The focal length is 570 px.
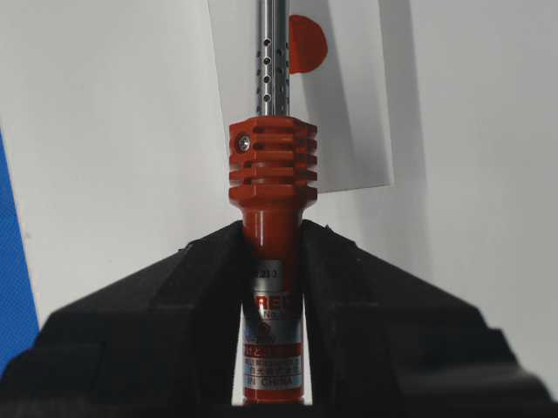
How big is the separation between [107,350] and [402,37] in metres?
0.163

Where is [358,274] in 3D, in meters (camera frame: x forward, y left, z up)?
(0.102, -0.015, -0.010)

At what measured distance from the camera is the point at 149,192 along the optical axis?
213 mm

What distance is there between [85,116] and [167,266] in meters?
0.124

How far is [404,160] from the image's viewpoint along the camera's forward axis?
0.205 m

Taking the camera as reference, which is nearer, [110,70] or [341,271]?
[341,271]

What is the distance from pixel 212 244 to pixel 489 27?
135mm

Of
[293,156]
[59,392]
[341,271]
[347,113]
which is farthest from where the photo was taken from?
[347,113]

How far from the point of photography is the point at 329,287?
9.7 cm

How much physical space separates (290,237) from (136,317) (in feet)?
0.232

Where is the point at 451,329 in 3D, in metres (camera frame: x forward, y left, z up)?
(0.077, -0.024, -0.015)

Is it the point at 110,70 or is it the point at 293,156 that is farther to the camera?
the point at 110,70

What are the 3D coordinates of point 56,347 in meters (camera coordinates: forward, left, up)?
(0.074, 0.029, -0.017)

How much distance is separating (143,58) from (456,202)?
0.125 metres

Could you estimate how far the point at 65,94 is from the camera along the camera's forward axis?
0.210 m

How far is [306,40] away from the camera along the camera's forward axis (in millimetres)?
182

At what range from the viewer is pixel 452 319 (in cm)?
7.9

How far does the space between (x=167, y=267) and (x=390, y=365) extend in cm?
5.0

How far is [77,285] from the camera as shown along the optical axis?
221 mm

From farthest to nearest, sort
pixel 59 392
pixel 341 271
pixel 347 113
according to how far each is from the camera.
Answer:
pixel 347 113, pixel 341 271, pixel 59 392

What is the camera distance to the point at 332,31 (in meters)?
0.182

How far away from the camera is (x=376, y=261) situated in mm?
109
